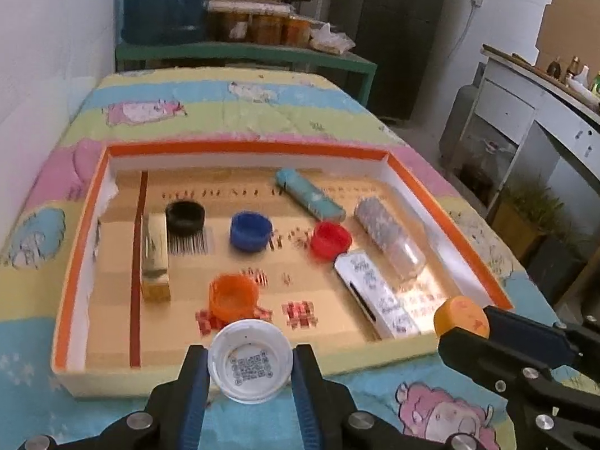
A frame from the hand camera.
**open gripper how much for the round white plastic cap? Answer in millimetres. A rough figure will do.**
31 mm

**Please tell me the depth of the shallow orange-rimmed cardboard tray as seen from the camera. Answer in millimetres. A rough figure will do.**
192 mm

